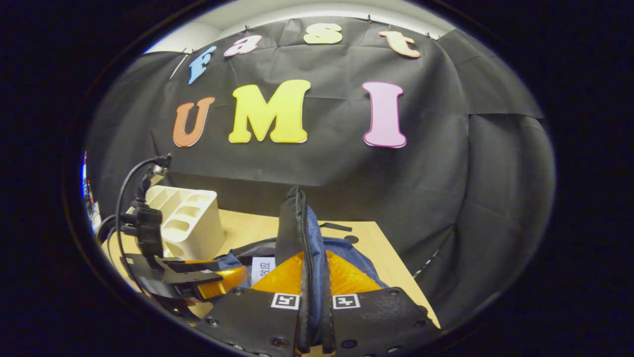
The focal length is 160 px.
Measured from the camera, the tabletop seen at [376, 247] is 19.8 inches away.
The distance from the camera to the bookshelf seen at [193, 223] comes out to 11.4 inches.
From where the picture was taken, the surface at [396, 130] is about 19.3 inches away.
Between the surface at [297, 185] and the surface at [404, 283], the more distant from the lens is the surface at [297, 185].
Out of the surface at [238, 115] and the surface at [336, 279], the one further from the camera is the surface at [238, 115].
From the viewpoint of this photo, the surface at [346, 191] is 24.2 inches away.
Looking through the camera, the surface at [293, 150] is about 23.1 inches away.
